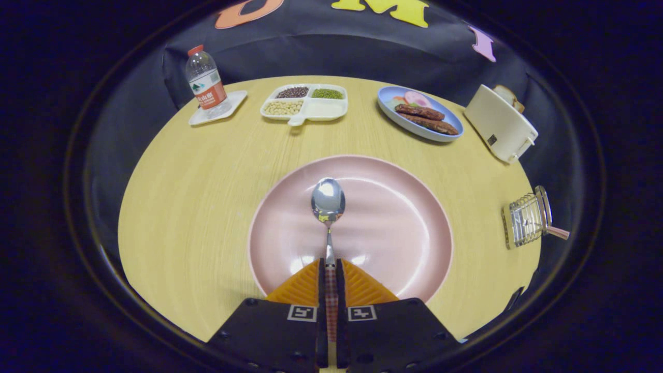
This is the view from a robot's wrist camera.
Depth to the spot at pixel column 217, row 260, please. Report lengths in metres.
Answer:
Its depth is about 0.138 m.
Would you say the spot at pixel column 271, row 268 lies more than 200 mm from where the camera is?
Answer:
no
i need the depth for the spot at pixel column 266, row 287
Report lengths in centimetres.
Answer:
It's about 11.0 cm away.
